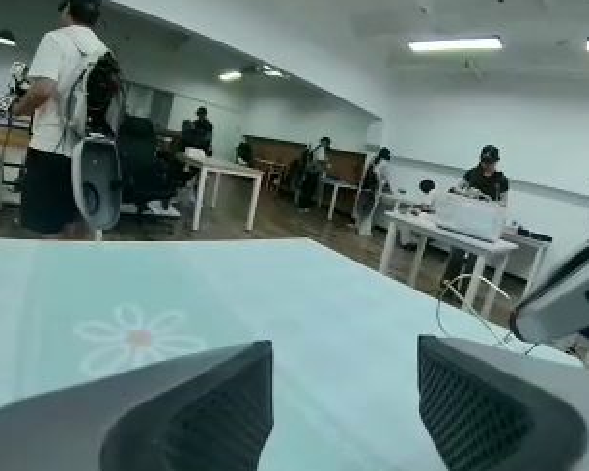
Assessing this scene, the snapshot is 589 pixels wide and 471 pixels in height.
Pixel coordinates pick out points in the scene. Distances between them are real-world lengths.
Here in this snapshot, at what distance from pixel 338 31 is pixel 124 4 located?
2.833 m

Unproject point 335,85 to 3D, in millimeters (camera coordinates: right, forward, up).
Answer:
(559, 3922, 2214)

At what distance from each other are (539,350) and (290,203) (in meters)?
5.108

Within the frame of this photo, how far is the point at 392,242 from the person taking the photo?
232.6 centimetres

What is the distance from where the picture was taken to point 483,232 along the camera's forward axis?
5.432ft

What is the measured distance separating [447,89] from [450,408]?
509.8cm

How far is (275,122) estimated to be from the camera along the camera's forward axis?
5.461m

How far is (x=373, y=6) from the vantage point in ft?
10.134

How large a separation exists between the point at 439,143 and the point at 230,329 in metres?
4.632

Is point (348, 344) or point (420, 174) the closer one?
point (348, 344)

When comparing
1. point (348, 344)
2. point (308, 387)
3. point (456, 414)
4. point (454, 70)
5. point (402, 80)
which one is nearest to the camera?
point (456, 414)

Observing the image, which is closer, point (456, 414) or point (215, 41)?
point (456, 414)

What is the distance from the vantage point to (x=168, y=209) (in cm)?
316.4

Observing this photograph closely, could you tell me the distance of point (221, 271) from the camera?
0.577 metres

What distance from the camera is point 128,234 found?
8.066 feet

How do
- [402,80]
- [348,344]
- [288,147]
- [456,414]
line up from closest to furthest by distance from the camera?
[456,414] < [348,344] < [402,80] < [288,147]

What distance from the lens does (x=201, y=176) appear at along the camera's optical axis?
286.3 cm

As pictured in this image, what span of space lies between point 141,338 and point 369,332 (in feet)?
1.095

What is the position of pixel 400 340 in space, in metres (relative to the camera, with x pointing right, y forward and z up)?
(0.169, 0.449, -0.177)

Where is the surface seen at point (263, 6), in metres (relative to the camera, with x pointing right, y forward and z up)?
(-0.451, 2.841, 2.664)

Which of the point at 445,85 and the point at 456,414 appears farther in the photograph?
the point at 445,85

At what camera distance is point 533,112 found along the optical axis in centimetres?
297.3

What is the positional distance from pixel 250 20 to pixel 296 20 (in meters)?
0.680
